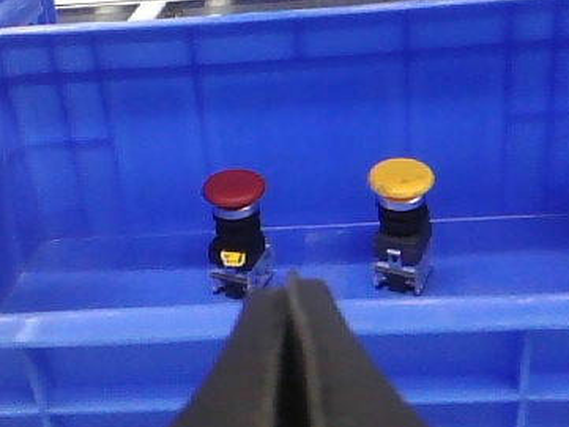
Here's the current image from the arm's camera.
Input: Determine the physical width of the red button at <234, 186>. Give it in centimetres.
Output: Close to 4cm.
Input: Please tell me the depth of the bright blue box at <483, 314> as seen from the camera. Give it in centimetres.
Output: Close to 21cm.
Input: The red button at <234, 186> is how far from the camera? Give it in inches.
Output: 19in.
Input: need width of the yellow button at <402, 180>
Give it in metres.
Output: Around 0.04m, I'd say.
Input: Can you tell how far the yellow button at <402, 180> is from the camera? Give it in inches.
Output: Somewhere near 18in.
